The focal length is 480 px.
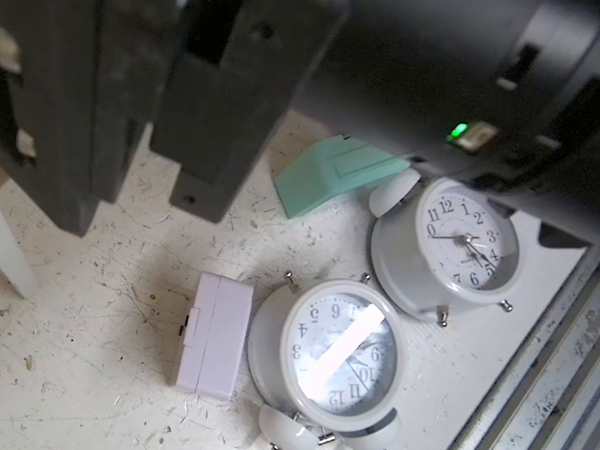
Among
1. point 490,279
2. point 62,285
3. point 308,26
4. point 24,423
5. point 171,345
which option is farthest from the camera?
point 490,279

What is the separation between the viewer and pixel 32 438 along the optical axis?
236 millimetres

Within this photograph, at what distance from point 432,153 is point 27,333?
0.236 metres

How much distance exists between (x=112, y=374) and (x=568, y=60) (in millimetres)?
248

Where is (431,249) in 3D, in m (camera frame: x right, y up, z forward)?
(0.074, -0.016, 0.328)

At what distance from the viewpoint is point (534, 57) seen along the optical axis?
0.108m

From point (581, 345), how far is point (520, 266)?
0.111 m

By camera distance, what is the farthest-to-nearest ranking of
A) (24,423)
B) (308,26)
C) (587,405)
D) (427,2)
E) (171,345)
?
(587,405), (171,345), (24,423), (427,2), (308,26)

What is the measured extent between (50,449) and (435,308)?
0.833ft

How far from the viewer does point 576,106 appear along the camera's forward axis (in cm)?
11.4

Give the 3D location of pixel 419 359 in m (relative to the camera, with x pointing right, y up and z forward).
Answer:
(0.075, -0.087, 0.359)

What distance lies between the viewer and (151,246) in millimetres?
297

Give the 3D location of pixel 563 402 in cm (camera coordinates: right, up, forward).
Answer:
(17.6, -12.1, 39.7)

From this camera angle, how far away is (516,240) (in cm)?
35.9

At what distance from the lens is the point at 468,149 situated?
12.1cm

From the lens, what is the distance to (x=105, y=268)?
0.919 feet

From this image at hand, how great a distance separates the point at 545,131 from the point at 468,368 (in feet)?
0.945

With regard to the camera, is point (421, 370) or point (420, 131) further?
point (421, 370)

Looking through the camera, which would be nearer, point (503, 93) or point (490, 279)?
point (503, 93)

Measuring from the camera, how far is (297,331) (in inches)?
11.25

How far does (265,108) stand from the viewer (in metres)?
0.087

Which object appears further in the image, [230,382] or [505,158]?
[230,382]

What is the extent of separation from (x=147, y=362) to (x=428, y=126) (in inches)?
8.67
